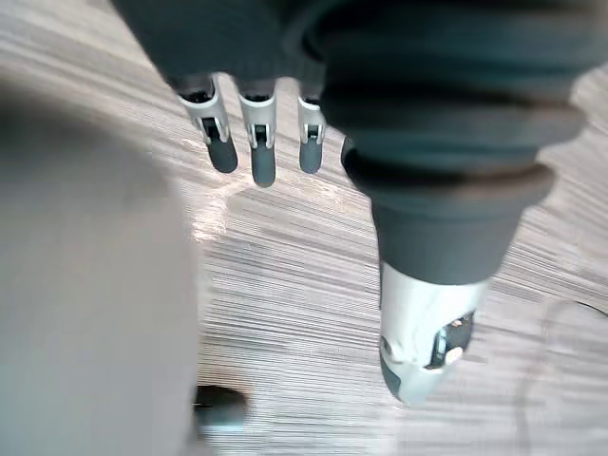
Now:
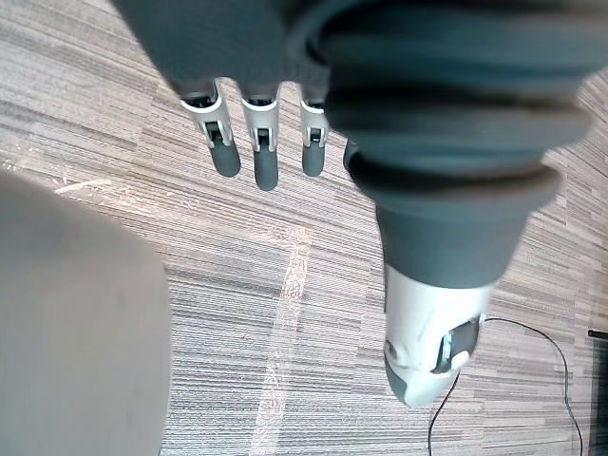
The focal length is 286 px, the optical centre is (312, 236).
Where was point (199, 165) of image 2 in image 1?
hidden
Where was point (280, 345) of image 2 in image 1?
hidden
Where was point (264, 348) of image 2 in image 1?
hidden
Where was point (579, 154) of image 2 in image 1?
out of view
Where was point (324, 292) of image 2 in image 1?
hidden
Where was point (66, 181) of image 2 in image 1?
hidden
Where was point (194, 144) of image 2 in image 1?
hidden
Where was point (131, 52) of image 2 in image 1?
hidden
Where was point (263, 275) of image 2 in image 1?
hidden
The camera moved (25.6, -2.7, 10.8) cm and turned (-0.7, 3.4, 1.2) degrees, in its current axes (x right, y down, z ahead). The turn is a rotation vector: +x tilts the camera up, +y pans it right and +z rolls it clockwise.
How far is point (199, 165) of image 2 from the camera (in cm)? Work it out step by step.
In image 1: hidden, so can't triangulate
Depth by eye ≈ 53.9 cm
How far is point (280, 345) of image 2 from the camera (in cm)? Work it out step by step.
In image 1: hidden, so can't triangulate
Depth by eye ≈ 59.0 cm
